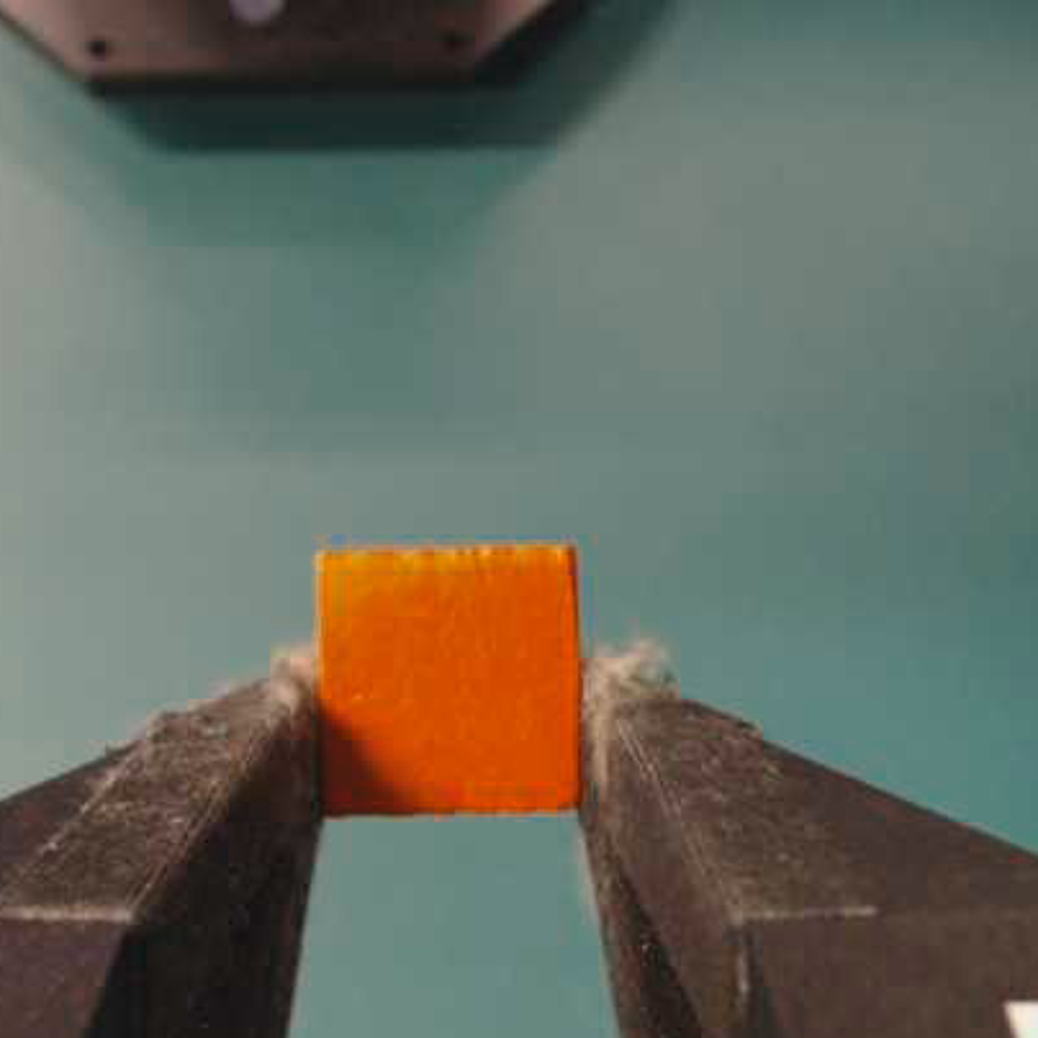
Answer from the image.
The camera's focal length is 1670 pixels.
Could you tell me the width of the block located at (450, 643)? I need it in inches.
The block located at (450, 643): about 0.9in.
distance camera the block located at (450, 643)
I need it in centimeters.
Around 15.6cm.
